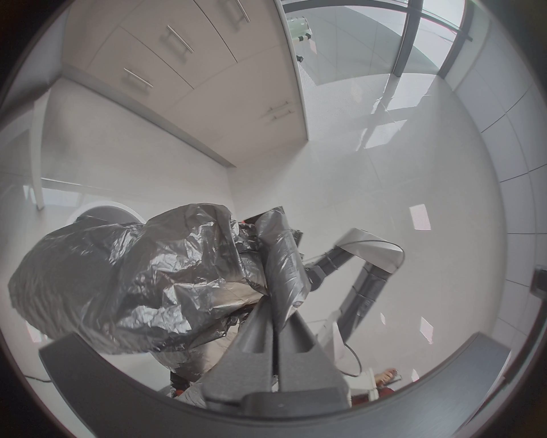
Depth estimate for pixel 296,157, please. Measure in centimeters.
112.9 cm

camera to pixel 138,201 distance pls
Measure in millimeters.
479 mm

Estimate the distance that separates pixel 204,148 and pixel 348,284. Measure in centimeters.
144.2 cm

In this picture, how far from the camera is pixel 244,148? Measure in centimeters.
104.0 cm

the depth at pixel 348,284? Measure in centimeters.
94.9 cm

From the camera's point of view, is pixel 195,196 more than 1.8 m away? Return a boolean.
false

